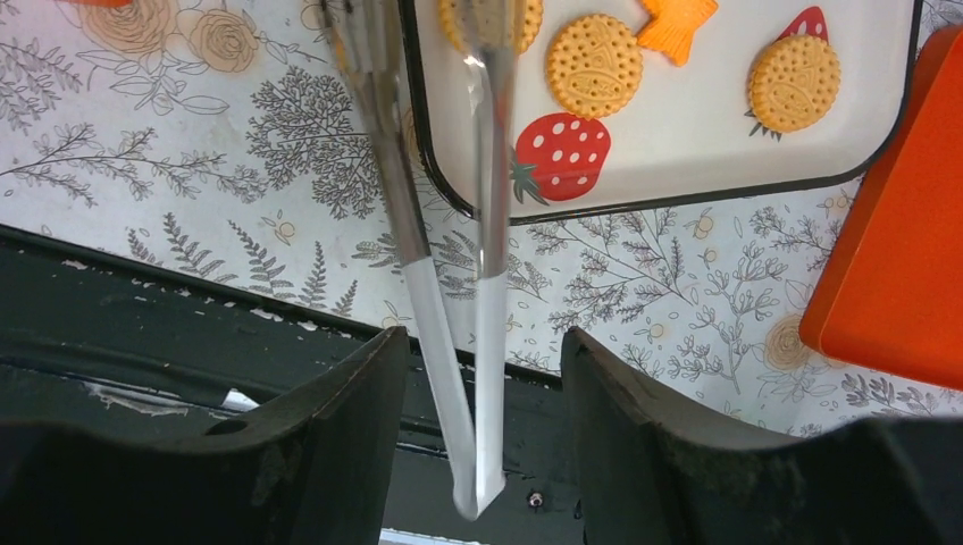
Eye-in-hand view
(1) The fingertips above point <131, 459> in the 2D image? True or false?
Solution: True.
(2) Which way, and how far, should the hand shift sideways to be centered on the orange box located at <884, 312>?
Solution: 263 mm to the right, roughly.
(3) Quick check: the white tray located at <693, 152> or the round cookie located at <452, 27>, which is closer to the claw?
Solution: Closest is the round cookie.
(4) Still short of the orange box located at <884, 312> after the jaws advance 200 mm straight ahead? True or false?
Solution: False.
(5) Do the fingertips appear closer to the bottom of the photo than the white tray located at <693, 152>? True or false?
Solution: True.
